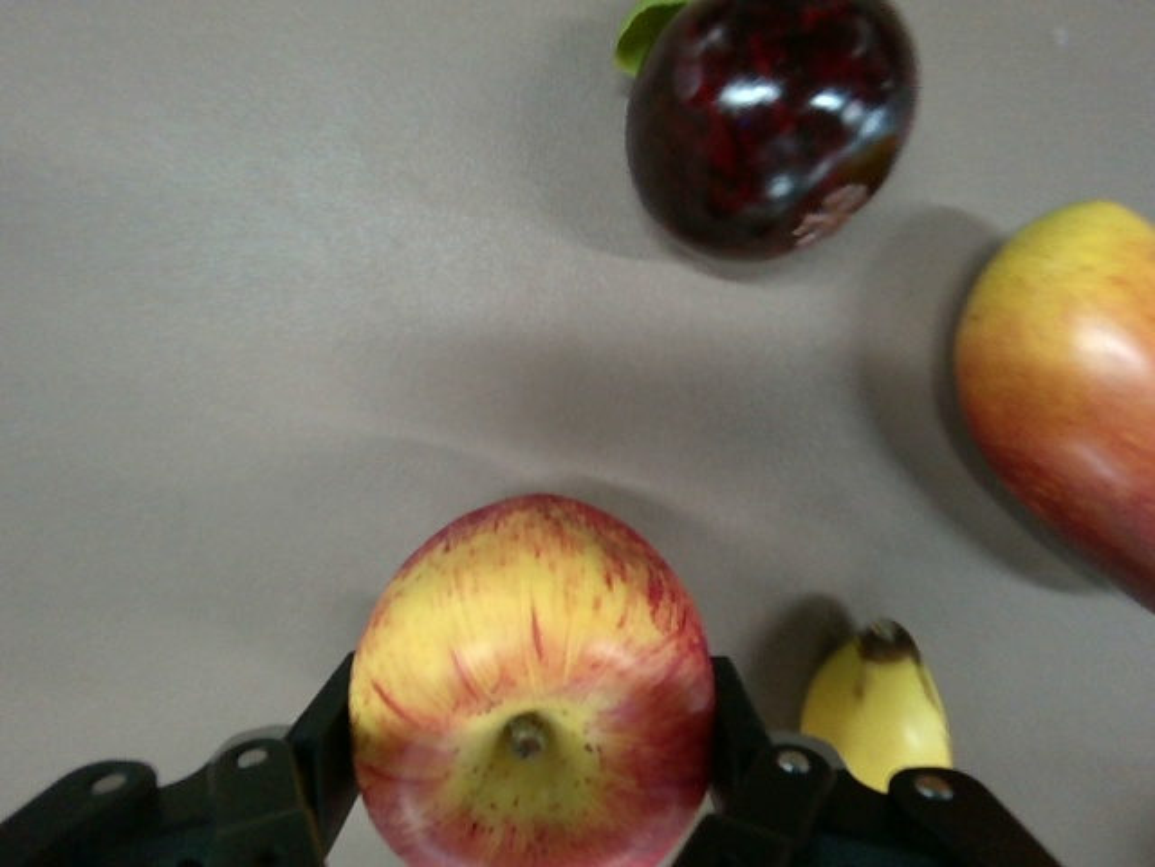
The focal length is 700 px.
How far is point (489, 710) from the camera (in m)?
0.12
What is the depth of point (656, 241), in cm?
18.9
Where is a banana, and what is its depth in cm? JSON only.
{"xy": [872, 703], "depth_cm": 17.8}
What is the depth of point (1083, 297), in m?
0.15
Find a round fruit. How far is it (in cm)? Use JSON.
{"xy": [771, 116], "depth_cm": 13.7}
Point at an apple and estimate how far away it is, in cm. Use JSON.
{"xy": [531, 681], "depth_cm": 12.3}
